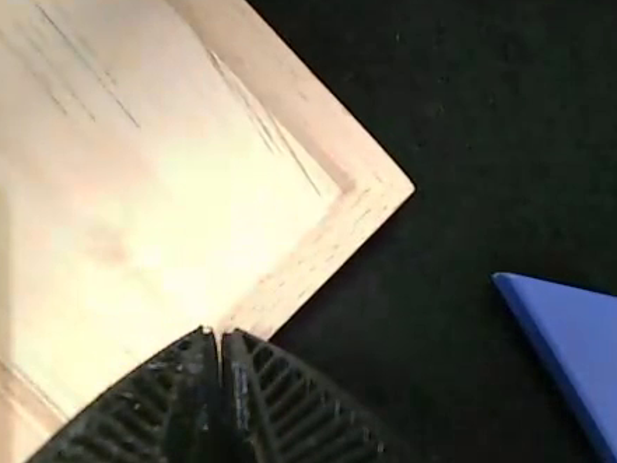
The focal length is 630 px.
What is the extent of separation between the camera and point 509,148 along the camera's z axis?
0.16 metres

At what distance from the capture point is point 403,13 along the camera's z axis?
15.2 centimetres

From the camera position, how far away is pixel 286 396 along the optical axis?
0.11 metres

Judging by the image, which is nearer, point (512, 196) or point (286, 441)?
point (286, 441)

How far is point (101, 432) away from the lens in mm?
97

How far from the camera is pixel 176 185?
5.26 inches

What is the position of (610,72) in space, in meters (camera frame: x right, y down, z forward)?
(0.074, -0.039, 0.165)

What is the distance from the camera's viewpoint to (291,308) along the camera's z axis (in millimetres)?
134

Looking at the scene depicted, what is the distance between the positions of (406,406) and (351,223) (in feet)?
0.15

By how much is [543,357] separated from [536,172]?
0.144 ft

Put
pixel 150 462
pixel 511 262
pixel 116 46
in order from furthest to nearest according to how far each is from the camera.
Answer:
pixel 511 262, pixel 116 46, pixel 150 462

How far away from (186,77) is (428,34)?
5.8 cm

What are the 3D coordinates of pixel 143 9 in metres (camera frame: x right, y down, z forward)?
(-0.035, -0.047, 0.134)

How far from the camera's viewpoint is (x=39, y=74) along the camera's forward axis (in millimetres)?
128

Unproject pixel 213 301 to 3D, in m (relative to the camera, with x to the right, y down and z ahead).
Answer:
(-0.020, 0.015, 0.133)

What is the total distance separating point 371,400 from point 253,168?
5.8 cm

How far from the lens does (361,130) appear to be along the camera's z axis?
0.14 m

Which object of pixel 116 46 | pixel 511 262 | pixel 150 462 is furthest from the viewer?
pixel 511 262

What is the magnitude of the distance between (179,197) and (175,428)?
0.05 metres

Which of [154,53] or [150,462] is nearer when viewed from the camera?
[150,462]

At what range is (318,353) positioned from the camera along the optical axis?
141 millimetres

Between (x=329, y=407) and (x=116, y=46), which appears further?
(x=116, y=46)

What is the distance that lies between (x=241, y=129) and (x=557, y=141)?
0.08 metres
